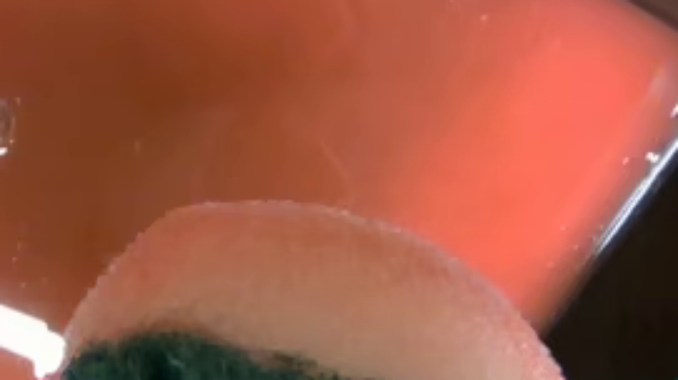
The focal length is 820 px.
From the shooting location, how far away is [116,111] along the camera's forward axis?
0.550 feet

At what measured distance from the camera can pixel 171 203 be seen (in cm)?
17.7

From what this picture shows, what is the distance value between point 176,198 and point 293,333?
0.110m

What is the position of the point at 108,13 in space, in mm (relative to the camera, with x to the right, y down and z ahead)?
(-45, -34, 160)

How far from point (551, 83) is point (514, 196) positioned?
26 mm

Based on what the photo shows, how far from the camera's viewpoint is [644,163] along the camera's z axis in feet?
0.605

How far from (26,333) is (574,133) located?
132 millimetres

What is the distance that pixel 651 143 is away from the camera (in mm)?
183

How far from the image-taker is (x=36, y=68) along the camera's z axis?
0.162 meters

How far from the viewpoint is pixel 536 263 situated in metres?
0.192

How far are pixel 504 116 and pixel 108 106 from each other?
0.271 feet

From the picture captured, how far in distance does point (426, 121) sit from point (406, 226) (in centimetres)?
2.5

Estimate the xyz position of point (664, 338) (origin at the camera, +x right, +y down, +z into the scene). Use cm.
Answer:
(6.6, 3.0, 16.7)

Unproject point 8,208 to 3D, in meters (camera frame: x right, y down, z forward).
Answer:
(-0.072, 0.004, 0.173)

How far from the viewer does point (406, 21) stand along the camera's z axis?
16.7 centimetres

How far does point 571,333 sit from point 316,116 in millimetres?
80

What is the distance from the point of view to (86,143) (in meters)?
0.170

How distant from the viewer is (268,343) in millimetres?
71
